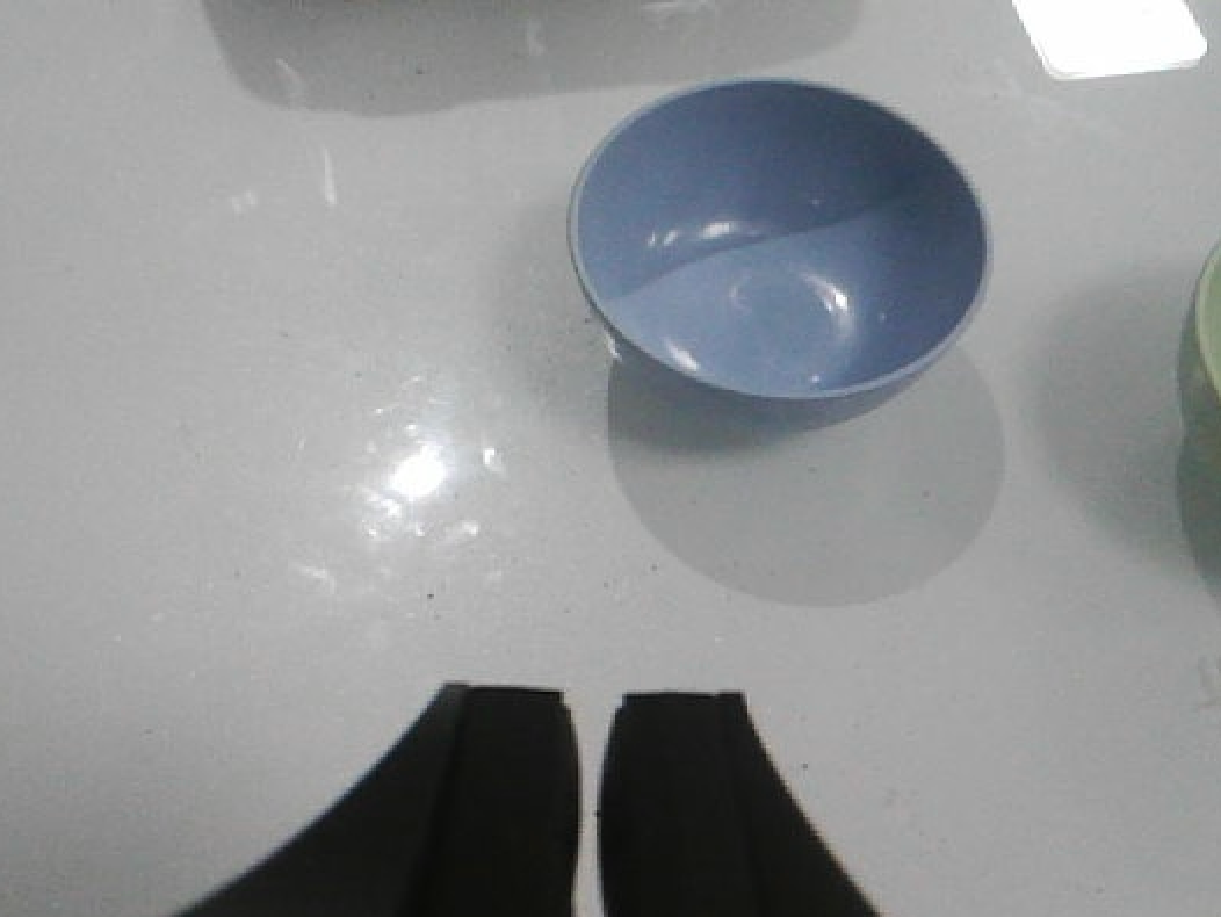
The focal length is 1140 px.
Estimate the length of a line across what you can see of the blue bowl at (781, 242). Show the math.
True size: about 13.3 cm
Edges: (569, 227), (987, 252)
Size in the image = sqrt((987 - 569)^2 + (252 - 227)^2) = 419 px
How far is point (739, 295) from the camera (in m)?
0.42
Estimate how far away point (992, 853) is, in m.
0.33
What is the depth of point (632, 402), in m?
0.40
